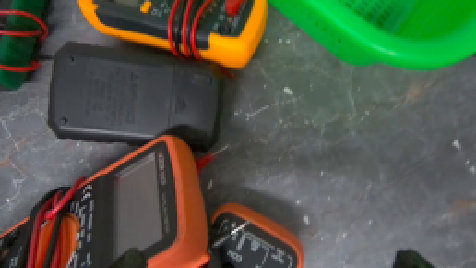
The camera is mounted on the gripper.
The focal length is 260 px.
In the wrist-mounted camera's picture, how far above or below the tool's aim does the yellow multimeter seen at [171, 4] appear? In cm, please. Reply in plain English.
The up/down offset of the yellow multimeter seen at [171, 4] from the tool axis, in the gripper's own frame, is 6.8 cm up.
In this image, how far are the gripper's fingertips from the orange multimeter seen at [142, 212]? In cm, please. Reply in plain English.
The Euclidean distance from the gripper fingertips to the orange multimeter seen at [142, 212] is 9.8 cm.
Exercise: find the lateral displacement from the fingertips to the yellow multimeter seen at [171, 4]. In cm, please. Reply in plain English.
The left/right gap between the gripper fingers and the yellow multimeter seen at [171, 4] measures 8.1 cm left.
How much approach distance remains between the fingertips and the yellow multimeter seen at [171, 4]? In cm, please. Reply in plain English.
Measured along the approach axis, the fingertips are short of the yellow multimeter seen at [171, 4] by 14.7 cm.
